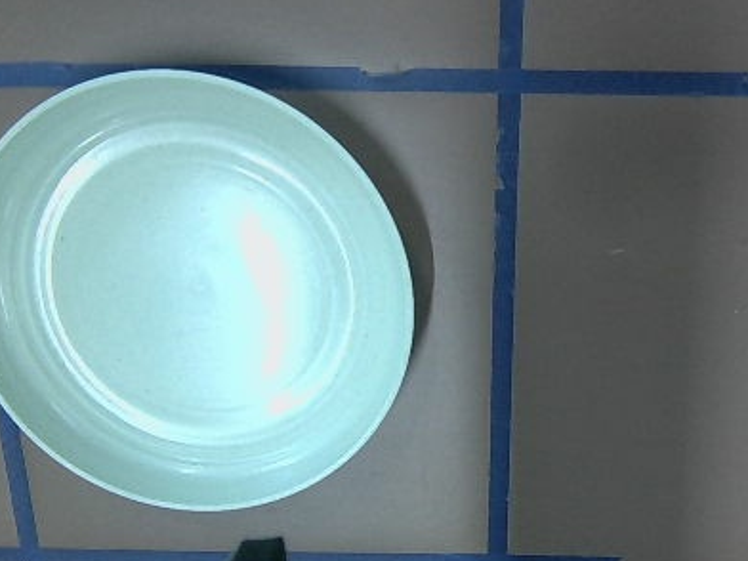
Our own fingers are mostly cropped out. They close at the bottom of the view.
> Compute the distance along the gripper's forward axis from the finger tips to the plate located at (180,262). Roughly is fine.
About 10 inches.
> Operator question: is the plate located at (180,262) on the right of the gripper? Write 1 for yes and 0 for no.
0
